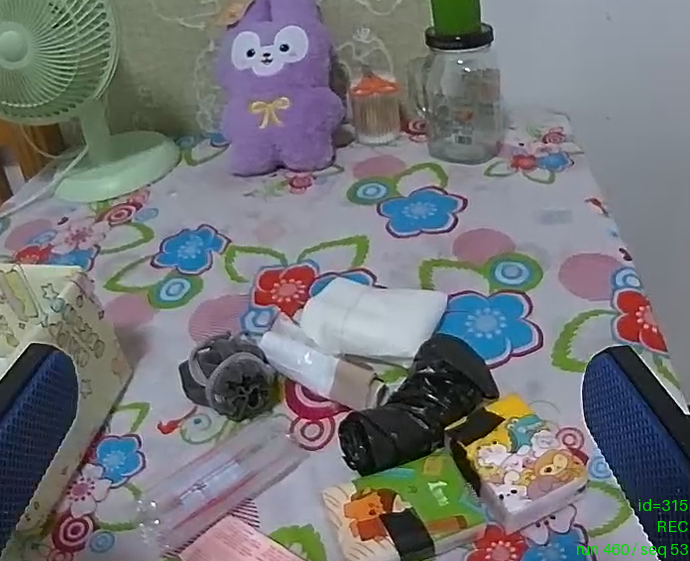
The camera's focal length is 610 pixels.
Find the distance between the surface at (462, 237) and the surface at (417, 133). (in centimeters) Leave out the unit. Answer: 23.5
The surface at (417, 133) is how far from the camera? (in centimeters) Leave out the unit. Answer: 71.9
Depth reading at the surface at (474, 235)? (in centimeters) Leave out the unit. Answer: 52.7
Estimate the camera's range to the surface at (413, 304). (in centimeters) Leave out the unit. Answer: 42.9
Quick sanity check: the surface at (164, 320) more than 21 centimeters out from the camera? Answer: yes
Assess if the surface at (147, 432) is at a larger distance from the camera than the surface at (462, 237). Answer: no
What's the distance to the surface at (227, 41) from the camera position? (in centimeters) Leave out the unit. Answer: 67.0
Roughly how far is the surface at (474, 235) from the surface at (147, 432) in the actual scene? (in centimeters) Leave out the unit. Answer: 31.5
